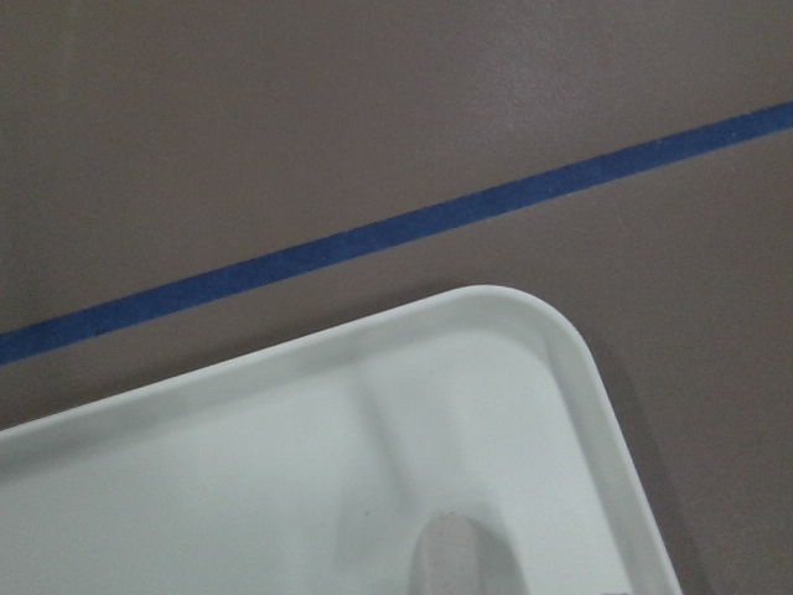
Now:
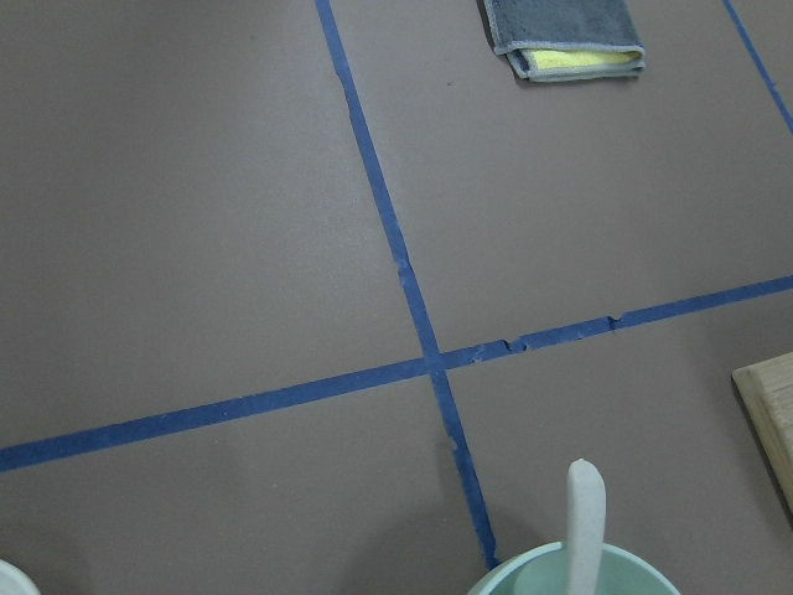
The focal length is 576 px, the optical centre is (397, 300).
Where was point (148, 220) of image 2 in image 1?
out of view
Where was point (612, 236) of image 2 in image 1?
out of view
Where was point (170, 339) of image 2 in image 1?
[643, 44]
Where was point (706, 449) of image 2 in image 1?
out of view
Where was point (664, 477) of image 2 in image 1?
out of view
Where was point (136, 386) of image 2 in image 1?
[618, 105]
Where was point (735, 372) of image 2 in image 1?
out of view
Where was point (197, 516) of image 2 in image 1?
[734, 259]
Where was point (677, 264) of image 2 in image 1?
out of view
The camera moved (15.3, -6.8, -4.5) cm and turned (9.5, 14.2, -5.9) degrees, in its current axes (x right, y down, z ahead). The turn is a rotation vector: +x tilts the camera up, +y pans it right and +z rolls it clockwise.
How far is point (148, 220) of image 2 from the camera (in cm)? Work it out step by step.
In image 1: out of view, so can't triangulate
Depth by eye ≈ 29.9 cm
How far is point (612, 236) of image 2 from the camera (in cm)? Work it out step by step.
In image 1: out of view, so can't triangulate
Depth by eye ≈ 39.2 cm
